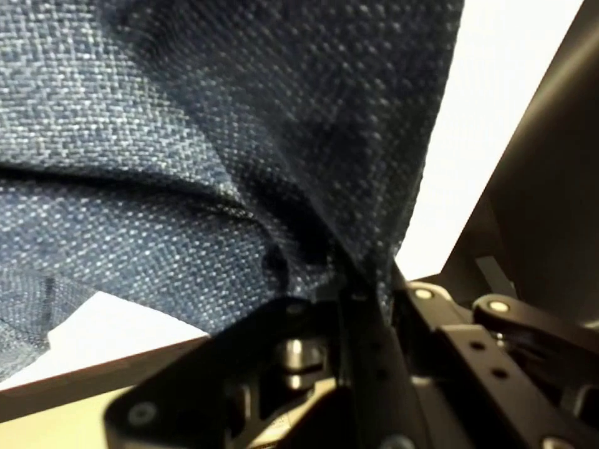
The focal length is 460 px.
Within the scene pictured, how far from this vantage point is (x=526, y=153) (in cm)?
75.4

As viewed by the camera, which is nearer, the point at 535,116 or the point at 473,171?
the point at 473,171

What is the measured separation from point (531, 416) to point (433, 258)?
0.435m

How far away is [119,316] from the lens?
40.1cm

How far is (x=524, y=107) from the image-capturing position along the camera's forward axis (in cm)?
32.5

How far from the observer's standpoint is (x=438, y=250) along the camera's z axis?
0.485m

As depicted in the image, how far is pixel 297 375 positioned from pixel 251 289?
7.3 centimetres

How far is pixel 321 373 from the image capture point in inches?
4.95

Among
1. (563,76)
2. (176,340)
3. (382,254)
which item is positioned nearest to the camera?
(382,254)

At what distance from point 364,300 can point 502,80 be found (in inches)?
9.17

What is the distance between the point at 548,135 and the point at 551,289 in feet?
0.792

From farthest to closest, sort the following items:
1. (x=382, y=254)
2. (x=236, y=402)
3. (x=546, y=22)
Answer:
(x=546, y=22) → (x=382, y=254) → (x=236, y=402)

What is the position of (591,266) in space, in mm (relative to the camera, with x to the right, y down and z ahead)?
(430, 62, 696)

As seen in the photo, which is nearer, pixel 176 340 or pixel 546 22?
pixel 546 22

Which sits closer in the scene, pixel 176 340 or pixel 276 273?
pixel 276 273

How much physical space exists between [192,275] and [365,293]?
0.091 m

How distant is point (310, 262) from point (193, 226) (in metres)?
0.058

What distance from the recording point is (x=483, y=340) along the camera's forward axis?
0.101 meters

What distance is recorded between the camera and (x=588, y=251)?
0.697m

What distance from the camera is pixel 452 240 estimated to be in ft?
1.555

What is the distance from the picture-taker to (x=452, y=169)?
1.201 ft

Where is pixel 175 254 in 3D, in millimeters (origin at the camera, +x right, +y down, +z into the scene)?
(-53, 13, 193)

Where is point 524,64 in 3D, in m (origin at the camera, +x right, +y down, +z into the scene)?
(0.139, -0.099, 0.290)
